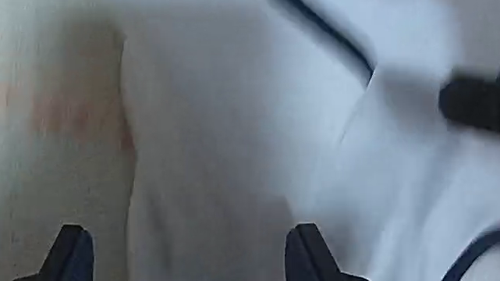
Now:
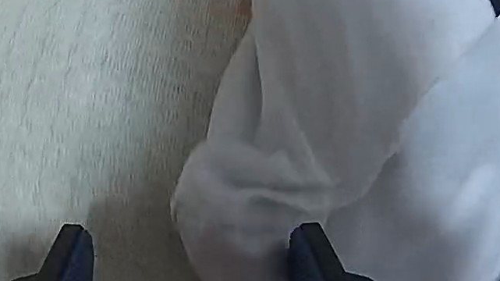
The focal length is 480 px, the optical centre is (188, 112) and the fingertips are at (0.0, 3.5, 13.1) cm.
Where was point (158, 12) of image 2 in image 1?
[49, 175]
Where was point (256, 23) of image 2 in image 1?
[142, 162]
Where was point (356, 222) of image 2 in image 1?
out of view
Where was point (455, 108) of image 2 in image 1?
[351, 178]
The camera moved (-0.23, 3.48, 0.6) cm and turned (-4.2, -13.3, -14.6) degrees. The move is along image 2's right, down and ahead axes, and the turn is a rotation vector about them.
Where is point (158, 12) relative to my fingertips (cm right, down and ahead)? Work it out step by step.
Match in image 1: (49, 175)
Lens distortion: small
Corrected for the turn = (49, 175) rotated by (4.2, 13.3, 14.6) degrees = (157, 116)
Disparity in y = 116 − 12 = 104 px
Pixels from centre = 116 − 112 = 4 px
Depth = (focal length × move down − pixels from centre × move ahead) ÷ disparity = (480 × 3.48 − 4 × 0.6) ÷ 104 = (1670.4 − 2.4) ÷ 104 = 1668 ÷ 104 = 16.0 cm
Right of the camera = (x − centre x) × depth ÷ focal length = (158 − 188) × 16.0 ÷ 480 = -1.0 cm
Down from the camera = (y − centre y) × depth ÷ focal length = (12 − 112) × 16.0 ÷ 480 = -3.3 cm
Offset = (right, down, depth) − fingertips = (-1.0, -3.3, 16.0) − (0.0, 3.5, 13.1) = (-1.0, -6.8, 2.9) cm
Would the fingertips close on that exact spot? no
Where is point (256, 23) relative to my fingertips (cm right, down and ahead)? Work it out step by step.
Match in image 1: (142, 162)
Lens distortion: small
Corrected for the turn = (142, 162) rotated by (4.2, 13.3, 14.6) degrees = (246, 128)
Disparity in y = 128 − 23 = 105 px
Pixels from centre = 128 − 112 = 16 px
Depth = (focal length × move down − pixels from centre × move ahead) ÷ disparity = (480 × 3.48 − 16 × 0.6) ÷ 105 = (1670.4 − 9.6) ÷ 105 = 1660.8 ÷ 105 = 15.8 cm
Right of the camera = (x − centre x) × depth ÷ focal length = (256 − 188) × 15.8 ÷ 480 = 2.2 cm
Down from the camera = (y − centre y) × depth ÷ focal length = (23 − 112) × 15.8 ÷ 480 = -2.9 cm
Offset = (right, down, depth) − fingertips = (2.2, -2.9, 15.8) − (0.0, 3.5, 13.1) = (2.2, -6.4, 2.7) cm
Would the fingertips close on that exact spot? no
